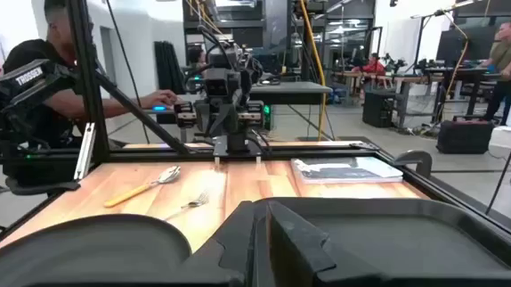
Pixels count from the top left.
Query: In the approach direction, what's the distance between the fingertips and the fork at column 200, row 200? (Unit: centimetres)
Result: 39.1
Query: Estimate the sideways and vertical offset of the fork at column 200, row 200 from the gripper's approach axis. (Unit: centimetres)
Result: left: 8.0, down: 20.5
